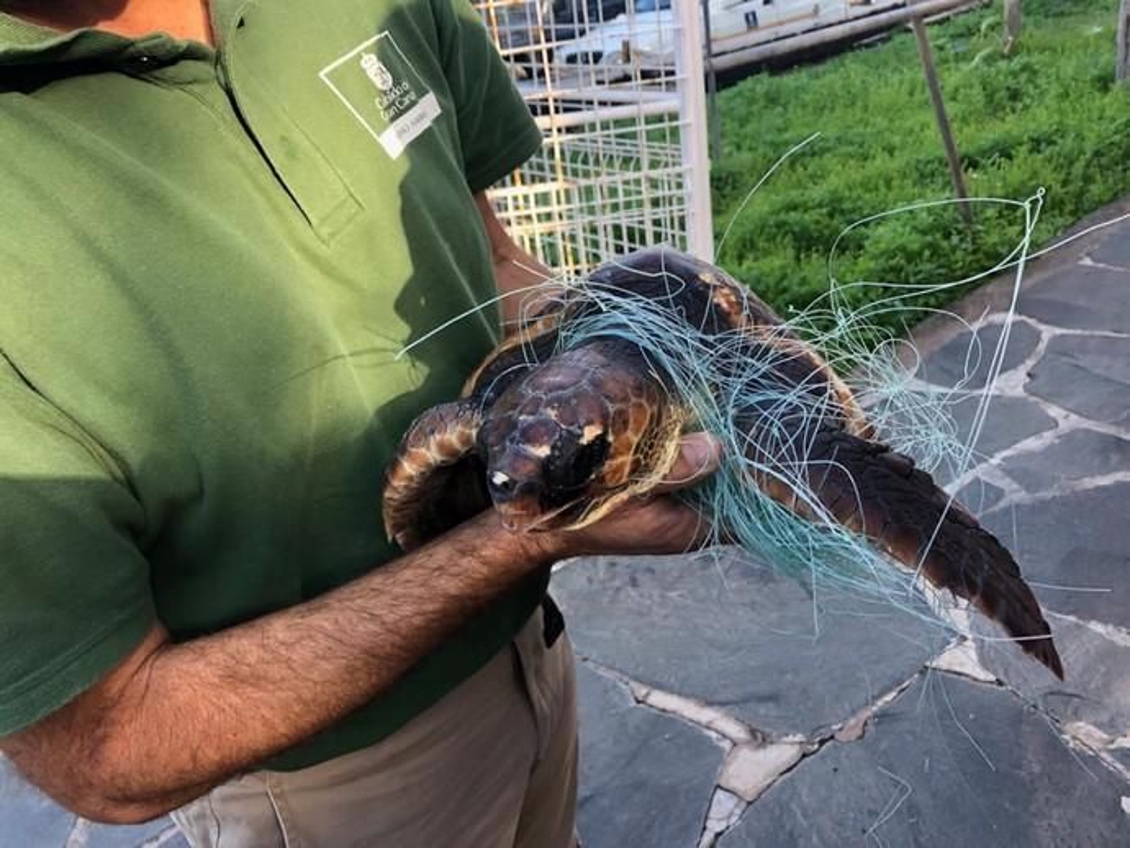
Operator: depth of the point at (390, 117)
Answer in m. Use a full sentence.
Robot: The camera sees the point at (390, 117) at a depth of 1.64 m.
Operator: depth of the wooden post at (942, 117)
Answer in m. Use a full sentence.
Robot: The camera sees the wooden post at (942, 117) at a depth of 4.39 m.
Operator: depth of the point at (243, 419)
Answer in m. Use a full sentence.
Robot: The camera sees the point at (243, 419) at a depth of 1.45 m.
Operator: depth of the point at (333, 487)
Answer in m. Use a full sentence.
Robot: The camera sees the point at (333, 487) at a depth of 1.56 m.
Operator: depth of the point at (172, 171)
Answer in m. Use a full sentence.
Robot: The camera sees the point at (172, 171) at a depth of 1.45 m.
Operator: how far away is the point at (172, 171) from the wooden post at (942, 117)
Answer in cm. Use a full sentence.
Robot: The straight-line distance between the wooden post at (942, 117) and the point at (172, 171) is 339 cm.
